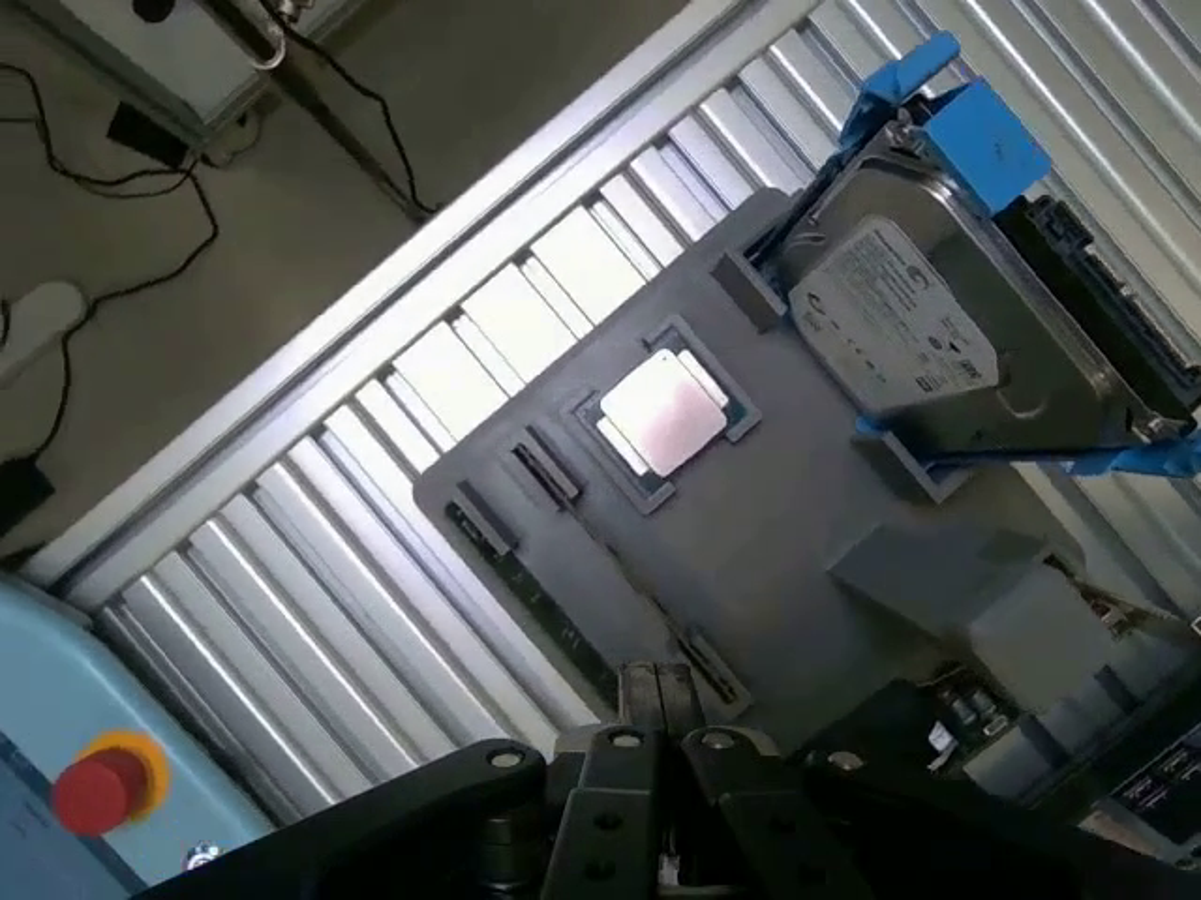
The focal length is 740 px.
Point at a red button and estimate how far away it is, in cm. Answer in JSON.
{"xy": [98, 792], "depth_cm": 27.2}
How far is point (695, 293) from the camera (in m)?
0.316
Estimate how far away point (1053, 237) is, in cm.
16.8
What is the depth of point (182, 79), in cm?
103.6
